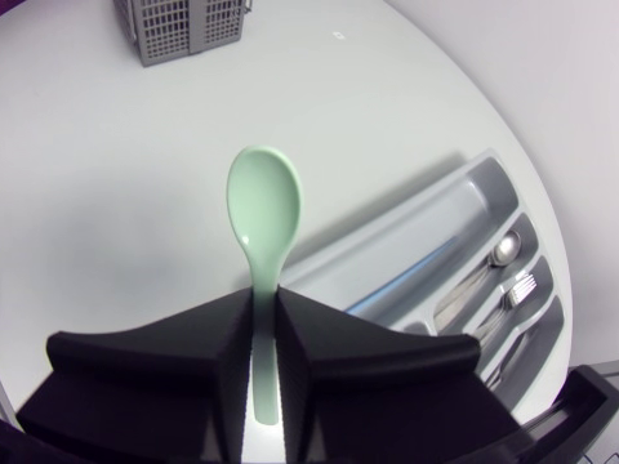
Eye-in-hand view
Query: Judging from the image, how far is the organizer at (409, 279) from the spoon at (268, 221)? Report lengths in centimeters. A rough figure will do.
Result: Approximately 23 cm.
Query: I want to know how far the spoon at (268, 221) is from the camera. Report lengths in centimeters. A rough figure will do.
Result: Approximately 10 cm.
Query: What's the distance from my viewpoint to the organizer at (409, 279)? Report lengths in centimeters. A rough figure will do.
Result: Approximately 29 cm.
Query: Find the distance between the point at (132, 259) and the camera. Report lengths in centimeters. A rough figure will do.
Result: Approximately 22 cm.
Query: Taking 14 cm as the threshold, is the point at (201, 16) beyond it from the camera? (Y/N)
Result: Y.
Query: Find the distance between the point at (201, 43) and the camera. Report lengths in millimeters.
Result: Approximately 295 mm.
